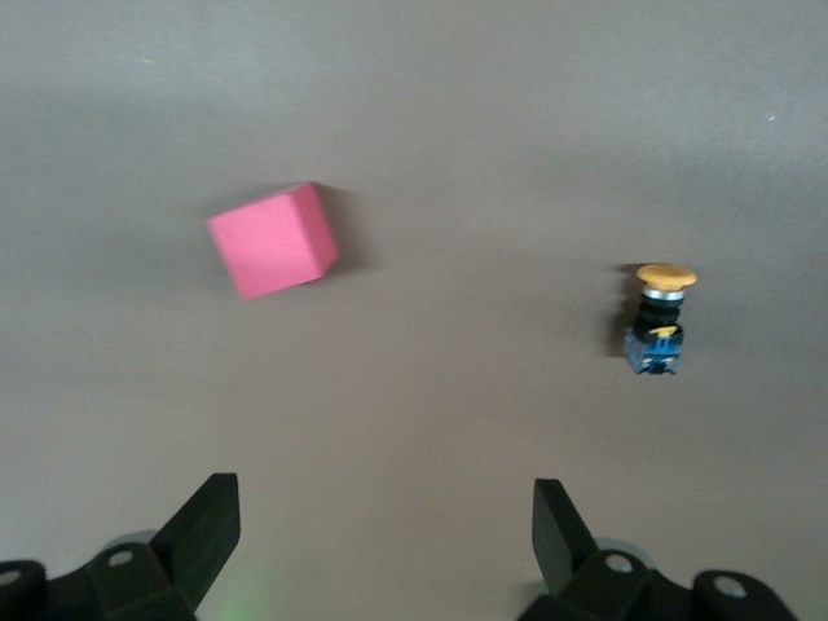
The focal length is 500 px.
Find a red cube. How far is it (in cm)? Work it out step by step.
Location: (273, 238)
Edge pixels: (259, 200), (291, 286)
Apparent size = sqrt((291 - 259)^2 + (286 - 200)^2) = 92 px
Real size: about 6.0 cm
Depth = focal length * real size / apparent size = 500 * 6.0 / 92 = 32.6 cm
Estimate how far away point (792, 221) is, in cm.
36.4
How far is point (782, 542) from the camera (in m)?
0.474
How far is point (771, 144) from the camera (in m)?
0.345
